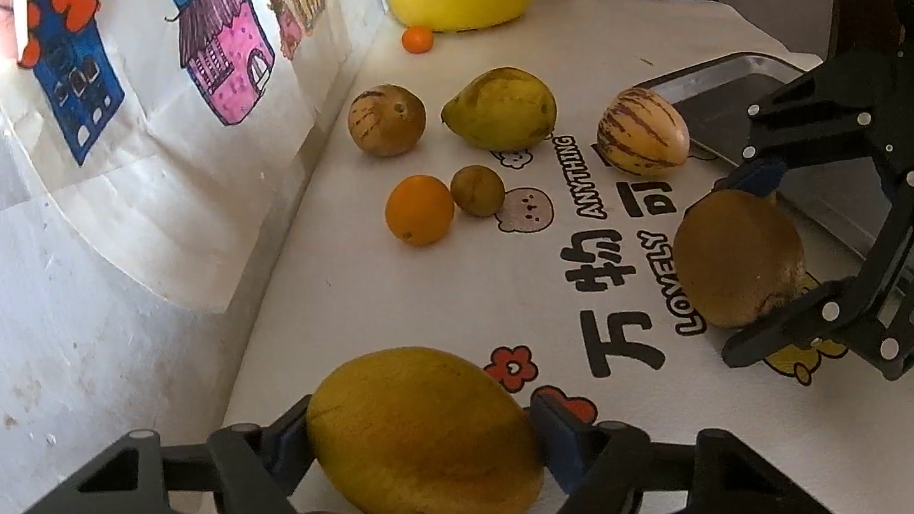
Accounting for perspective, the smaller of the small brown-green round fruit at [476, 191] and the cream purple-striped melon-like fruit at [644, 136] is the small brown-green round fruit.
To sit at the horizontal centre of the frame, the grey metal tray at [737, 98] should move left.
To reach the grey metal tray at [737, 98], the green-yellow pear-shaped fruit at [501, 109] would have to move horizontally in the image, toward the right.
